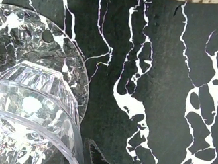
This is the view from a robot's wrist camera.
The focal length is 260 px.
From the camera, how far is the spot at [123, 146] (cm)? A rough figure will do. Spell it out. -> twenty-one centimetres
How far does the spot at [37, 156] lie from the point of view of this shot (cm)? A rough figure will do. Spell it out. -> sixteen centimetres
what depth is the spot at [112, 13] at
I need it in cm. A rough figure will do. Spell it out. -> eighteen centimetres
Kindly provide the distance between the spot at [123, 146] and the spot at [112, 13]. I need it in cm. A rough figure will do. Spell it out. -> ten centimetres
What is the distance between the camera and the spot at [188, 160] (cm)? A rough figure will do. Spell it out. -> twenty-two centimetres
